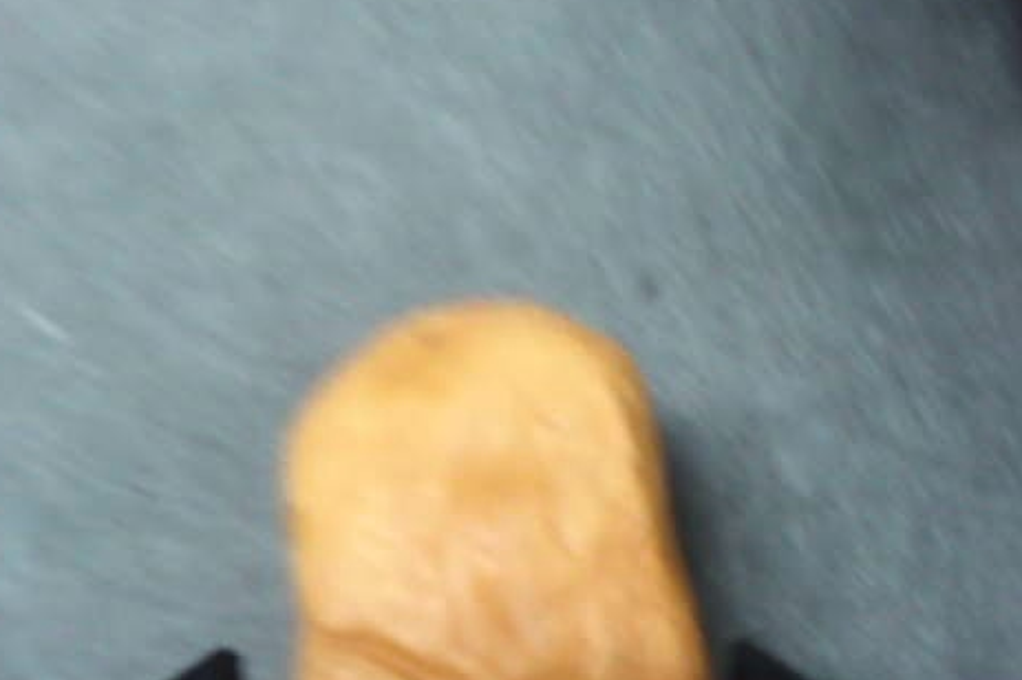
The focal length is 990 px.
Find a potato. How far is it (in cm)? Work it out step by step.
Location: (506, 645)
Opposite edges: (297, 675), (698, 624)
Size in pixels = √((698 − 297)² + (675 − 624)²) = 404 px
Physical size ≈ 4.4 cm
Distance from the camera = focal length × physical size / size in pixels = 990 × 4.4 / 404 = 10.8 cm
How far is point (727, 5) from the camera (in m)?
0.18
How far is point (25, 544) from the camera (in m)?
0.15
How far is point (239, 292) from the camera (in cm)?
16.4
